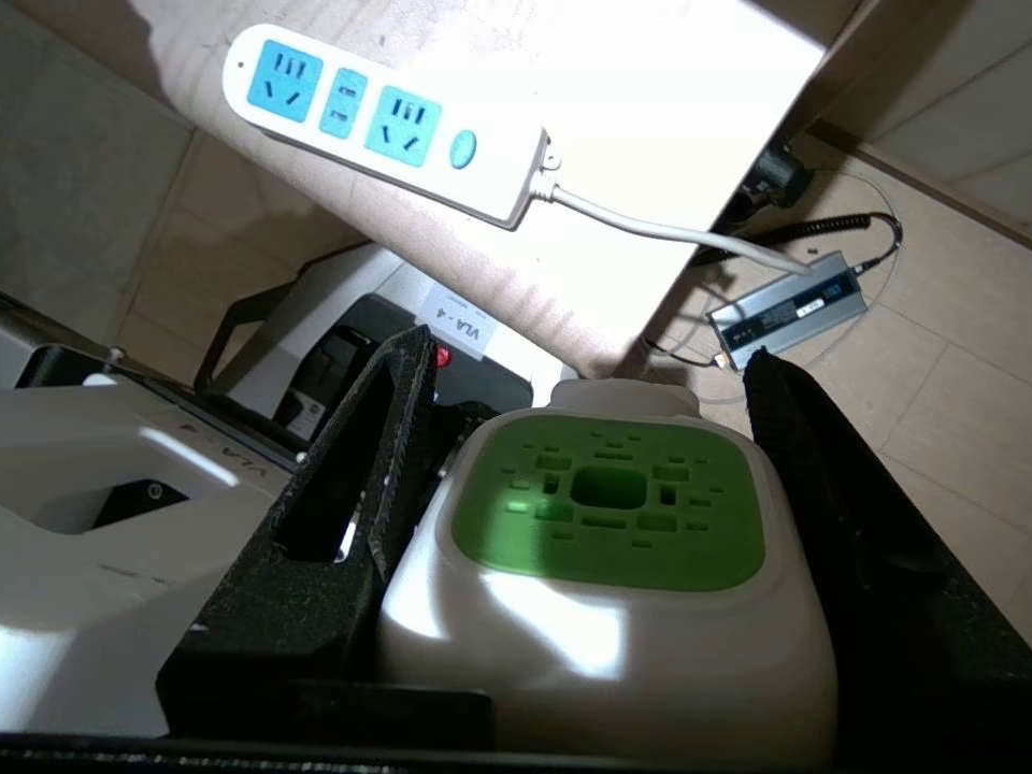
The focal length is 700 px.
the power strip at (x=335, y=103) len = 180 mm.
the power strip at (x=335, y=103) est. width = 54 mm.
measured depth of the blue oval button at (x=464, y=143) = 365 mm.
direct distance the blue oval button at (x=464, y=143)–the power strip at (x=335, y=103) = 72 mm.
